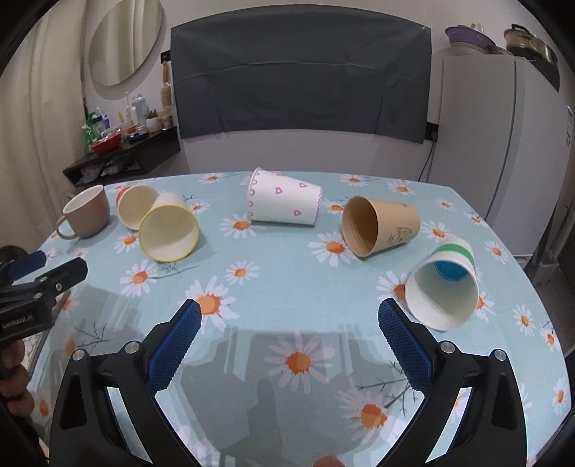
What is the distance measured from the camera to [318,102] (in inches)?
30.40

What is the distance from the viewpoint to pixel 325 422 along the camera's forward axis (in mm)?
115

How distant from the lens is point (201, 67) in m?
0.695

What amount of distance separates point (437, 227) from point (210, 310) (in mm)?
347

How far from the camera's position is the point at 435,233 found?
28.7cm

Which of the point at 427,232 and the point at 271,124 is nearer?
the point at 427,232

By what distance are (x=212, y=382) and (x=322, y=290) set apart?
13.4 cm

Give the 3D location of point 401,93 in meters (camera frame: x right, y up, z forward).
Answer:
(0.486, 0.617, 0.696)

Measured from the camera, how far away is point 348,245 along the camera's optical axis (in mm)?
265

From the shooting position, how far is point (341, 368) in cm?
14.9

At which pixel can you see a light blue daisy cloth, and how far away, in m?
(288, 273), 0.233 m

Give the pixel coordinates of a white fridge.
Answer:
(503, 151)

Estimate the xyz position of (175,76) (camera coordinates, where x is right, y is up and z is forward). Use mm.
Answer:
(-513, 751, 715)

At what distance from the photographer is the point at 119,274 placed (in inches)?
8.80

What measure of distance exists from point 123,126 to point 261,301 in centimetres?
119.7

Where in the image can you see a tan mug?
(88, 212)

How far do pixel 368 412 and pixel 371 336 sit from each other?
2.73 inches

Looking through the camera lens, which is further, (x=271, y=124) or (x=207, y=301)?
(x=271, y=124)

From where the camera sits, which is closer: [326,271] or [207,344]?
[207,344]

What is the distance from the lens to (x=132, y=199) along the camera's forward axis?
0.916 feet
